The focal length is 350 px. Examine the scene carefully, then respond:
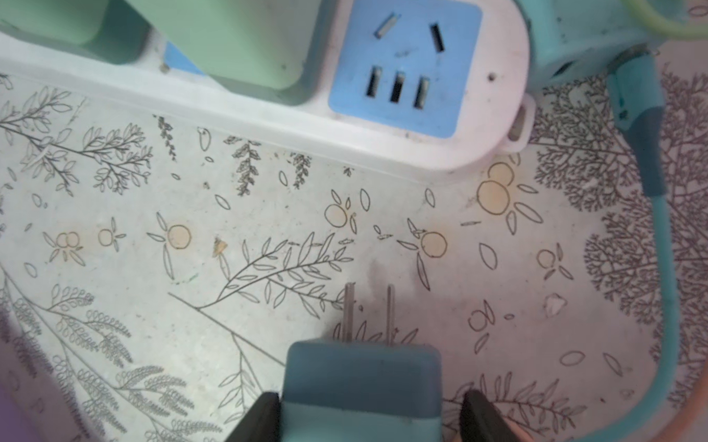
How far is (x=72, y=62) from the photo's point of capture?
0.105m

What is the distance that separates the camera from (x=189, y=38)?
0.220 feet

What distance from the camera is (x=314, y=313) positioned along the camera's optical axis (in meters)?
0.121

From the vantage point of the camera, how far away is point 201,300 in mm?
126

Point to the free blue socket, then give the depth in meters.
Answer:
(405,58), 0.091 meters

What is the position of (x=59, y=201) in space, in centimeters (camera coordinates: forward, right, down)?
(13.4, -10.8, -0.7)

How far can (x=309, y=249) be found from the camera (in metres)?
0.122

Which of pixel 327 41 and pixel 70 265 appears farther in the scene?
pixel 70 265

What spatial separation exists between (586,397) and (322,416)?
0.084 meters

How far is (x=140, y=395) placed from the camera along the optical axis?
12.6cm

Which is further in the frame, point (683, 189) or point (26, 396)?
point (26, 396)

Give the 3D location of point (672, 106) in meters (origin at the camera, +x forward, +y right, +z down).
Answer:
(0.108, 0.104, -0.035)

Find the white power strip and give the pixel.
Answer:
[255,109]

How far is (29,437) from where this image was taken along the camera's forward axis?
12.6 centimetres

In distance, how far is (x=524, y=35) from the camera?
0.288 feet

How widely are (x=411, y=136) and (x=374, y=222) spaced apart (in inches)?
1.46

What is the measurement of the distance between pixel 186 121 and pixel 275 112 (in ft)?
0.175

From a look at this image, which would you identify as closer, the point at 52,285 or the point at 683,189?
the point at 683,189

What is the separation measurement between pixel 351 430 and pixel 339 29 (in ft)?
0.311

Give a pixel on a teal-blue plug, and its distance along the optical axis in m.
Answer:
(358, 440), 0.084 m
